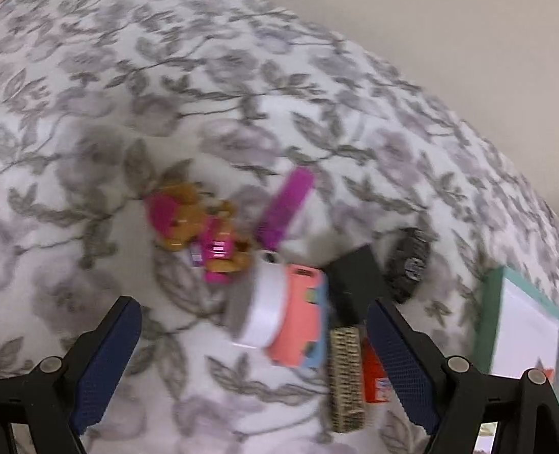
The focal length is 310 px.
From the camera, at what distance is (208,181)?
0.242m

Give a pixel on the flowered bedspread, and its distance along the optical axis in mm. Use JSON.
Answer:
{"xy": [49, 150], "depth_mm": 210}

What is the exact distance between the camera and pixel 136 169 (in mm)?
227

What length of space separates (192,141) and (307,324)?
175 mm

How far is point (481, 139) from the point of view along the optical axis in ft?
1.292

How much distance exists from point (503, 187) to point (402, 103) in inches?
7.58

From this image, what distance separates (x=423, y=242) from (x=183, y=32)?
35.4 centimetres

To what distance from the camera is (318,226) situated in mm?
254

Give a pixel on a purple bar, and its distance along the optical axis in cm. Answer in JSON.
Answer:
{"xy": [285, 207], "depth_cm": 24.4}

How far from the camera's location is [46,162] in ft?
0.676

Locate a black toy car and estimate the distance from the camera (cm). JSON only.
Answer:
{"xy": [408, 263], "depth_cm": 23.4}

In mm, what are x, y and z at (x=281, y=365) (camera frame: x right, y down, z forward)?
(3, 96, 203)

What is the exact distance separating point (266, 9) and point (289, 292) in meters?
0.408

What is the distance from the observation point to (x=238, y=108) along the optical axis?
0.930 ft

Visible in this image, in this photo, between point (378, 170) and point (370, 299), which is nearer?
point (370, 299)

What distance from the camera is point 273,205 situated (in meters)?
0.245

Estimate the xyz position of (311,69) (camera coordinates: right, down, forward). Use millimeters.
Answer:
(41, -188, 340)

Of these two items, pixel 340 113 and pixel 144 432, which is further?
pixel 340 113

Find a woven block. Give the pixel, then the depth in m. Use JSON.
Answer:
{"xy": [347, 375], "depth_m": 0.197}

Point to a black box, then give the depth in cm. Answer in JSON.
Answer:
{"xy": [355, 279], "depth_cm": 21.3}

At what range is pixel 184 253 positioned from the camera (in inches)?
8.46

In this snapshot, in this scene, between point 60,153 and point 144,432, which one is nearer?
point 144,432
